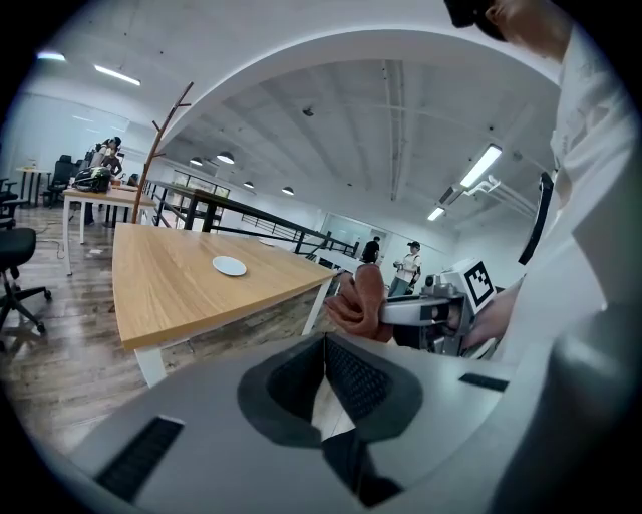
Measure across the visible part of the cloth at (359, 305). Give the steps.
Physical size ≈ 6.6 cm
Edge pixels: (327, 312), (383, 301)
Size in pixels = √((383 − 327)² + (312 − 301)²) = 57 px
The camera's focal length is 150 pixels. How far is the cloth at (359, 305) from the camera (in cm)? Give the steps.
Distance from the camera = focal length × physical size ÷ size in pixels = 150 × 6.6 ÷ 57 = 17.4 cm
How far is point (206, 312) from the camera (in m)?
0.265
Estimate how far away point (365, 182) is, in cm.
490.6
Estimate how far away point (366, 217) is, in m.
5.465
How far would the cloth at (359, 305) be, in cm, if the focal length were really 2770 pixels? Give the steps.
Distance from the camera = focal length × physical size ÷ size in pixels = 2770 × 6.6 ÷ 57 = 320.7 cm
